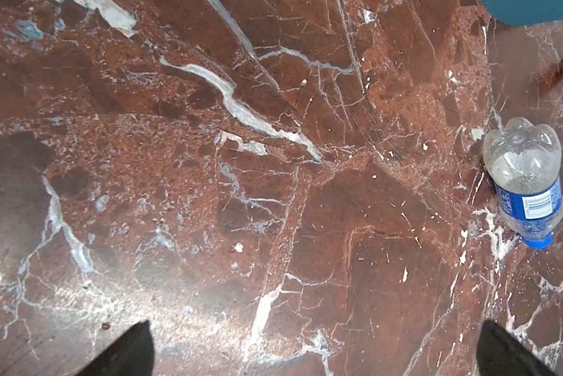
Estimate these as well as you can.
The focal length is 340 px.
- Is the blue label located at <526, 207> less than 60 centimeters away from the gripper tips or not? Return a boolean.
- true
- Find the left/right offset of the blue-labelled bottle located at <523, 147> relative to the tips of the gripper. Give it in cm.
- right: 19.2 centimeters
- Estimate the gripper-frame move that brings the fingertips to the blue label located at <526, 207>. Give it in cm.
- right: 21.0 centimeters, down: 10.4 centimeters and forward: 20.4 centimeters
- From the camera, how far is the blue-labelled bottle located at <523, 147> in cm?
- 30.3 centimeters
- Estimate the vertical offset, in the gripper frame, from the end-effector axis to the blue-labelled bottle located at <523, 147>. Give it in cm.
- down: 4.5 centimeters
